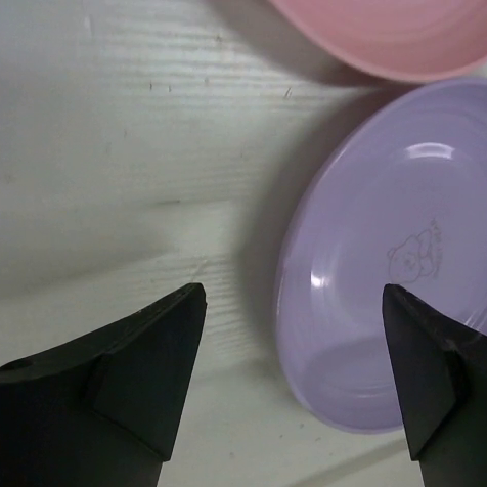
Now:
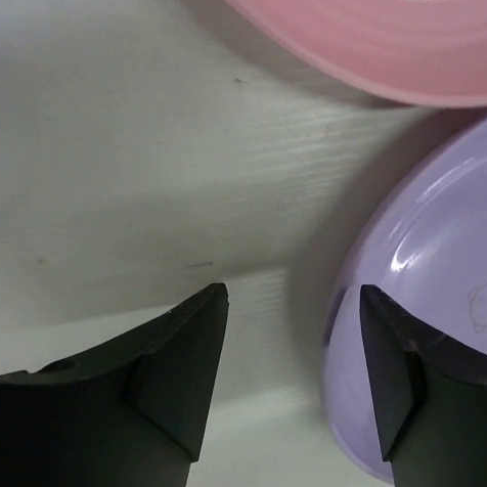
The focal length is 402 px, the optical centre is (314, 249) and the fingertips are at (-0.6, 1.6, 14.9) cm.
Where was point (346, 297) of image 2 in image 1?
[291, 259]
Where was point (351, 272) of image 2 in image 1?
[295, 231]
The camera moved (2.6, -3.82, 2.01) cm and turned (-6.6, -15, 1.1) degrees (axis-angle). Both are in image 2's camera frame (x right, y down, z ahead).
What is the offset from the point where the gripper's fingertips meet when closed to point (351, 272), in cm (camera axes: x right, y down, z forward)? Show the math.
Same point in image 1: (295, 231)
Lens distortion: small
With the camera's turn undone = (295, 231) rotated by (6.6, 15, -1.1) degrees = (401, 182)
Disparity in y = 182 - 272 = -90 px
Pixels from centre = 182 - 249 = -67 px
Depth = (focal length * move down - pixels from centre * move ahead) / disparity = (402 * (-3.82) - (-67) * 2.01) / (-90) = (-1535.64 - (-134.67)) / (-90) = -1400.97 / (-90) = 15.6 cm
Right of the camera = (x - centre x) * depth / focal length = (351 - 314) * 15.6 / 402 = 1.4 cm
Down from the camera = (y - centre y) * depth / focal length = (272 - 249) * 15.6 / 402 = 0.9 cm
Offset = (right, down, depth) - fingertips = (1.4, 0.9, 15.6) - (-0.6, 1.6, 14.9) = (2.0, -0.7, 0.7) cm
Is that point where the fingertips would close? maybe
